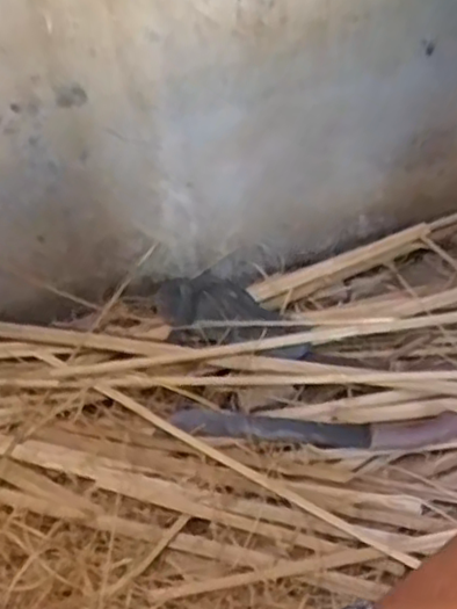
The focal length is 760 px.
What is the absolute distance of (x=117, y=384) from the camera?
1052 millimetres

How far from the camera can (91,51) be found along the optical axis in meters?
0.969

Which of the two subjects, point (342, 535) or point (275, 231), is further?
point (275, 231)

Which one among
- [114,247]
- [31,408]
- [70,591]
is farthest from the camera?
[114,247]

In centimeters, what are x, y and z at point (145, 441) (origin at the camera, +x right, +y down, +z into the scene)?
(-11.1, 18.3, 102.3)

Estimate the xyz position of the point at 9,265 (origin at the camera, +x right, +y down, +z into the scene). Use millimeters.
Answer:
(-313, -55, 1128)

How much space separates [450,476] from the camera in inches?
39.01

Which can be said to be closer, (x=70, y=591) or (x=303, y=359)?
(x=70, y=591)

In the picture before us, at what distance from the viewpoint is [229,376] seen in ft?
3.515

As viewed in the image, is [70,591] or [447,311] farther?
[447,311]

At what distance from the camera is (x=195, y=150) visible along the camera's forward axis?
1.108 meters

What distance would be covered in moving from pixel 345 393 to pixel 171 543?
0.313m

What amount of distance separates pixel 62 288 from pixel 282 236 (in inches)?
14.59

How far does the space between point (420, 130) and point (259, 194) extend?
0.905 ft

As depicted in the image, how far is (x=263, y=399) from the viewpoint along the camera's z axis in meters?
1.058

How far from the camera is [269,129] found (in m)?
1.124

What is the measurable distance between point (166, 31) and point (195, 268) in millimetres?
381

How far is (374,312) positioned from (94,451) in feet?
1.520

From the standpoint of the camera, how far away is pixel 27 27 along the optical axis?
922 mm

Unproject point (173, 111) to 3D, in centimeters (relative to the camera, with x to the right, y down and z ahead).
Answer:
(-7.3, -25.7, 105.6)

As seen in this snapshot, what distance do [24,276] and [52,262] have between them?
0.044m

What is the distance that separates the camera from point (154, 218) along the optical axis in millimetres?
1167

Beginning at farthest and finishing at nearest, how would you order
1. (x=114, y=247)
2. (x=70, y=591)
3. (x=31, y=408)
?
(x=114, y=247)
(x=31, y=408)
(x=70, y=591)
